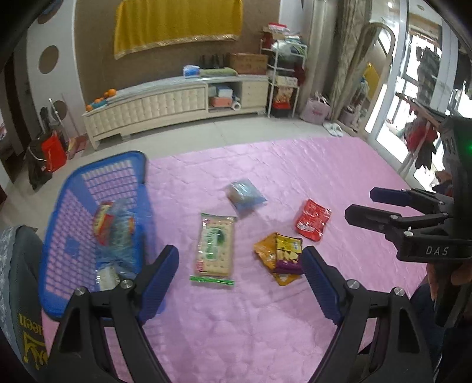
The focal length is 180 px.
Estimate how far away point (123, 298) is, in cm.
5.9
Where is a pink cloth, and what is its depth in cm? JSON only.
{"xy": [236, 329], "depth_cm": 20.7}
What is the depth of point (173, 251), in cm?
10.3
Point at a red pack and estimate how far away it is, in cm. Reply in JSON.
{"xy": [312, 219], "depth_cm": 33.6}
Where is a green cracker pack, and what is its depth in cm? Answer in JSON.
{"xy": [215, 244], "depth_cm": 28.5}
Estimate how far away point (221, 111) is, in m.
1.503
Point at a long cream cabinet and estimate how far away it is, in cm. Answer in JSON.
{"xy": [153, 108], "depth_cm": 124.5}
